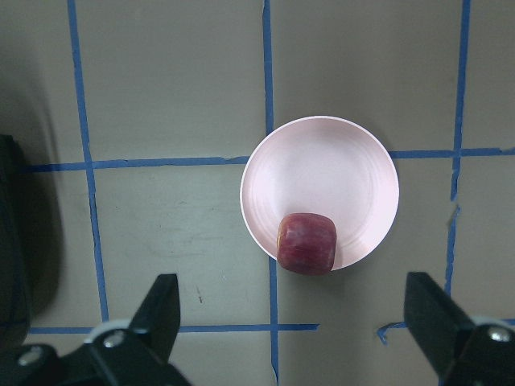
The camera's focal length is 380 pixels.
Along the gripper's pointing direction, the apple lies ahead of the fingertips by 10.3 inches.
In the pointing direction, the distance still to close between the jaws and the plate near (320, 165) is 13.0 inches.
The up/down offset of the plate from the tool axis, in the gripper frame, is 0.2 inches up.
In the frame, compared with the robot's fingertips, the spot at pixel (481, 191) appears higher.
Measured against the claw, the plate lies right.
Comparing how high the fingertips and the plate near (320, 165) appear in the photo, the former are lower.
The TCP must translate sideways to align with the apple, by 1.2 inches right.
